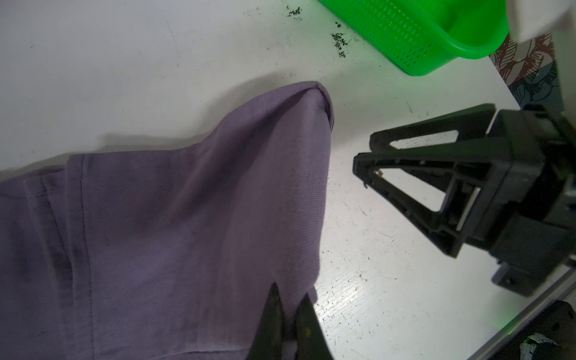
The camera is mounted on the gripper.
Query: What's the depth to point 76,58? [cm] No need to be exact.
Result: 28
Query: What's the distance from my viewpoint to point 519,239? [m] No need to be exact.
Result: 0.10
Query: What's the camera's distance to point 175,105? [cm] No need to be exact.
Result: 29
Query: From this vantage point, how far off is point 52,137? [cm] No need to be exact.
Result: 26
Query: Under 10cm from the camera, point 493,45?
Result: no
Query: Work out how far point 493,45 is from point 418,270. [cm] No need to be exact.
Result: 30
